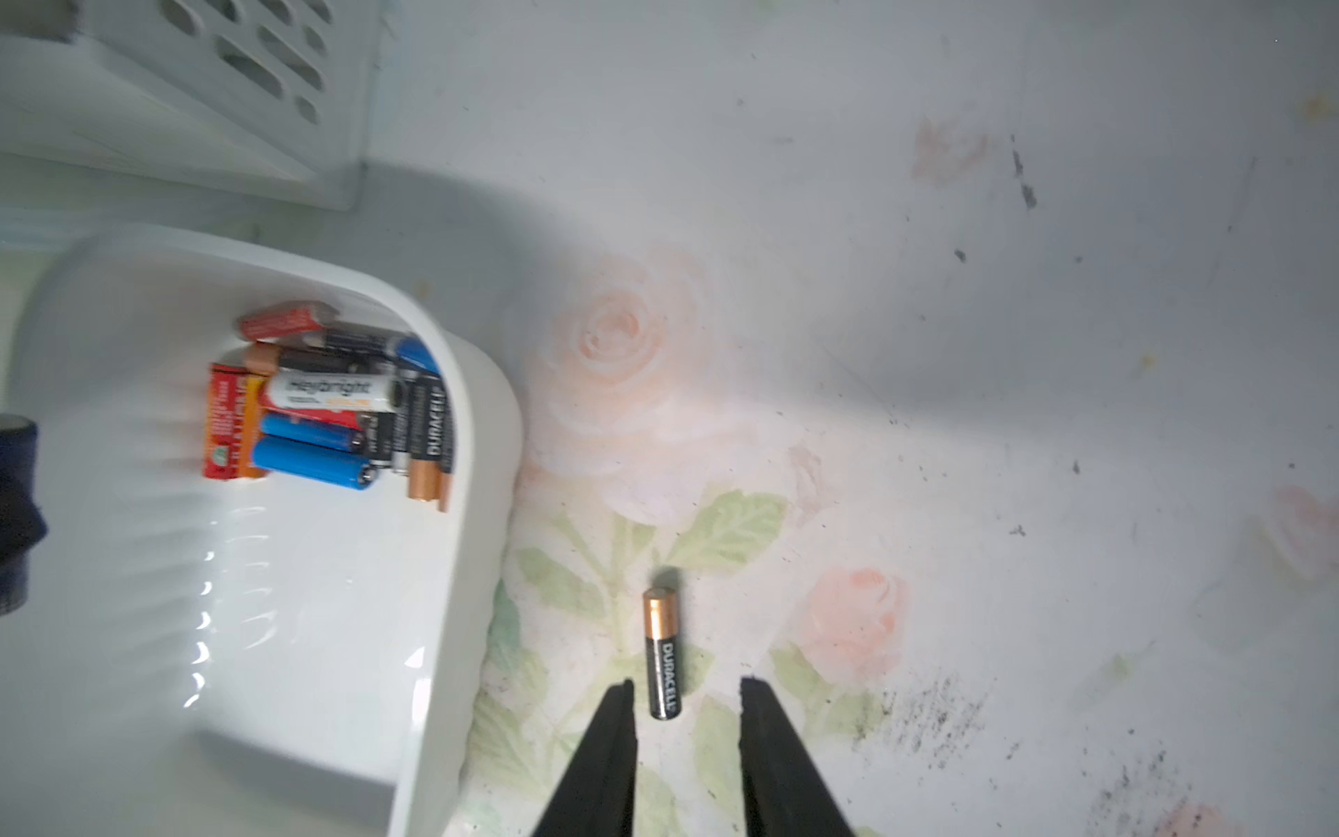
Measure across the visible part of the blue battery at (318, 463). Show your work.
Real size ≈ 5.3 cm
Edge pixels: (254, 449), (374, 476)
Size in the image = √((374 − 254)² + (476 − 449)²) = 123 px
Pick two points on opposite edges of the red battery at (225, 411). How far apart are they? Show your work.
Real size ≈ 4.8 cm
Edge pixels: (219, 479), (230, 365)
Size in the image = √((230 − 219)² + (479 − 365)²) = 115 px
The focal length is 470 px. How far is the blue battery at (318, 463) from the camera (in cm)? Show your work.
Distance = focal length × real size ÷ size in the image = 470 × 5.3 ÷ 123 = 20.3 cm
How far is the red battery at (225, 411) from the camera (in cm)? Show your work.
Distance = focal length × real size ÷ size in the image = 470 × 4.8 ÷ 115 = 19.6 cm
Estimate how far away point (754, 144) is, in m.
0.195
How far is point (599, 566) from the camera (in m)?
0.206
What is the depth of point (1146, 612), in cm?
18.5
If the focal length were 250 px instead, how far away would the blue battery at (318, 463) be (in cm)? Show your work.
Distance = focal length × real size ÷ size in the image = 250 × 5.3 ÷ 123 = 10.8 cm
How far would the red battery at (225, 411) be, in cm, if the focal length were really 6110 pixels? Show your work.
Distance = focal length × real size ÷ size in the image = 6110 × 4.8 ÷ 115 = 255.0 cm
